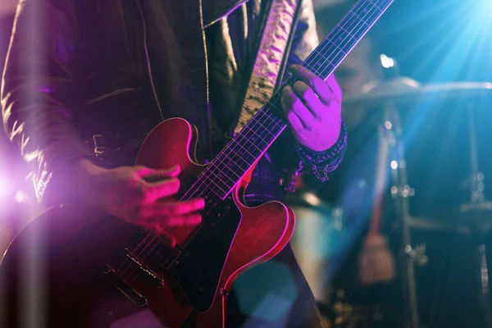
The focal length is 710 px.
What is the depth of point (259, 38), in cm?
117.3
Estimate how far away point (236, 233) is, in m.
0.98
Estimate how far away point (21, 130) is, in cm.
106.4
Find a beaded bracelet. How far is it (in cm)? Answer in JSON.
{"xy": [325, 157], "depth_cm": 108.2}
